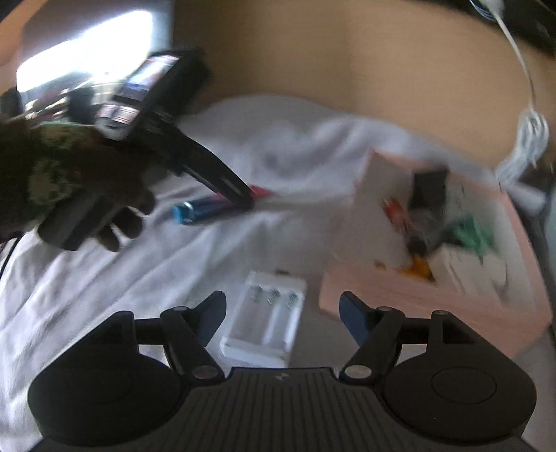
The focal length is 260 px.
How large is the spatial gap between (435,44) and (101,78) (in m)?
0.534

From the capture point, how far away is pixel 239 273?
22.5cm

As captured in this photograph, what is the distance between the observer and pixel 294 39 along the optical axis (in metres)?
0.305

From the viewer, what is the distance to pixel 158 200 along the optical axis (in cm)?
29.5

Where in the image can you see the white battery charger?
[266, 322]

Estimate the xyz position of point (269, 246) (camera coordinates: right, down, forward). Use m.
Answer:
(-0.011, 0.010, 0.253)

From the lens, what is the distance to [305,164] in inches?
13.61

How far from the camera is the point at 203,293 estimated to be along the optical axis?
207 millimetres

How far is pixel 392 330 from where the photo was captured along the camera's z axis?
7.6cm

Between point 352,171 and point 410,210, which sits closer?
point 410,210

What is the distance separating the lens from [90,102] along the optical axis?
34.0 cm

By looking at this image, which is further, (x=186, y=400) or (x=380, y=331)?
(x=380, y=331)

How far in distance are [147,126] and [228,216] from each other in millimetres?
150

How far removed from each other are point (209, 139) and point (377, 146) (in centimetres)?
23.9

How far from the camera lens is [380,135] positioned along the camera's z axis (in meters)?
0.305

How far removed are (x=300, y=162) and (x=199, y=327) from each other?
0.951 ft

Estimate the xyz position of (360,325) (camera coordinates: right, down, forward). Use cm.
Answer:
(3.4, 3.8, 10.2)

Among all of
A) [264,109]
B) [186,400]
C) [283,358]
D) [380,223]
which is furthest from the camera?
[264,109]
